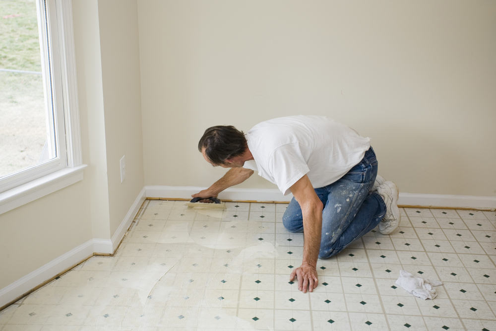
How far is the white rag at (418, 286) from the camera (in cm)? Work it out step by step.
Edges: (395, 281), (436, 294)
Real size ≈ 19.8 cm
Size in pixels = sqrt((436 - 395)^2 + (294 - 281)^2) = 43 px
Focal length ≈ 410 px
Depth = focal length * real size / size in pixels = 410 * 19.8 / 43 = 188.8 cm
